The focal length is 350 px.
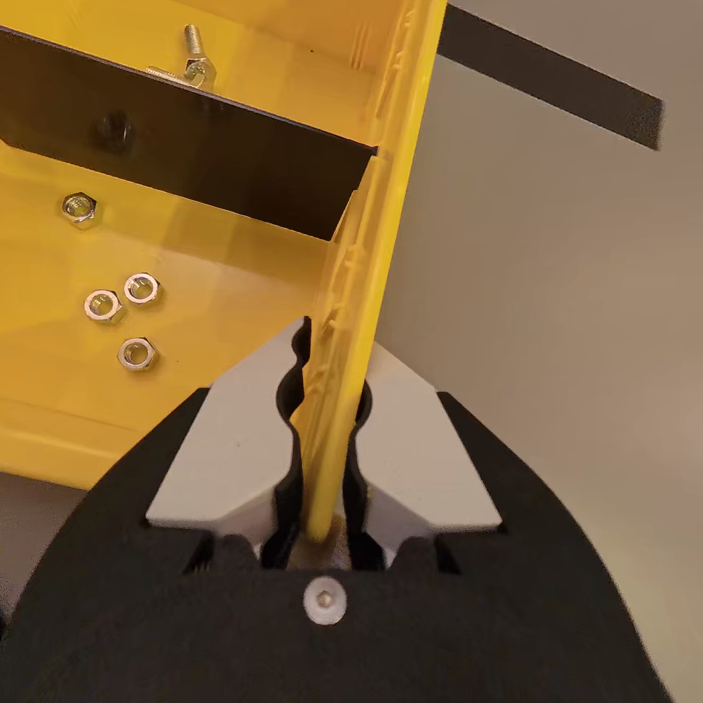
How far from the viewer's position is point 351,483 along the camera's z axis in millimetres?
74

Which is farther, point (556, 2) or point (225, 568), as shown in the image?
point (556, 2)

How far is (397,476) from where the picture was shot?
73 mm

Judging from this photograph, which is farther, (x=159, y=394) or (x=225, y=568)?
(x=159, y=394)

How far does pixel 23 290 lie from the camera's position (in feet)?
0.55

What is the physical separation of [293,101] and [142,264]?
14.1cm

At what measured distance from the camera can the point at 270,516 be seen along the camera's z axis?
6.8cm

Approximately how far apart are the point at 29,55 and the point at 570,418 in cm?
31.2

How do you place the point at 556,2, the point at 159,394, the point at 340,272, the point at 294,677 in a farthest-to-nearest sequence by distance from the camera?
the point at 556,2
the point at 159,394
the point at 340,272
the point at 294,677

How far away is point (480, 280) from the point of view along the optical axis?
232 mm

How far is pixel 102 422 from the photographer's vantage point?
0.16m

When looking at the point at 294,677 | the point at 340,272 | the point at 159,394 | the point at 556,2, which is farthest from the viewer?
the point at 556,2

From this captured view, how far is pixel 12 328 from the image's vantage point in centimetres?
16.4

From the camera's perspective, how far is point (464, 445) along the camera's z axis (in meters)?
0.08

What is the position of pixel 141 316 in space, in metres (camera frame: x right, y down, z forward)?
(-0.112, -0.018, 0.179)

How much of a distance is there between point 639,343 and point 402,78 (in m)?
0.22

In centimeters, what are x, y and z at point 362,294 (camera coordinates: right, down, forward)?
(0.3, -1.7, 10.5)

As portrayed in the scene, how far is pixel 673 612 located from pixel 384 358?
251 millimetres

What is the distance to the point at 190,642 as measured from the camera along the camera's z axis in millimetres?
43

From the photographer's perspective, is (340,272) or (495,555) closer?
(495,555)

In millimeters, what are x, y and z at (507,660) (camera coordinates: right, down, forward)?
(19, 39, 45)

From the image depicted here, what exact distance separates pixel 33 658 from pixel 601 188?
1.143 feet

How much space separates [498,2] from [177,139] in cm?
28.3
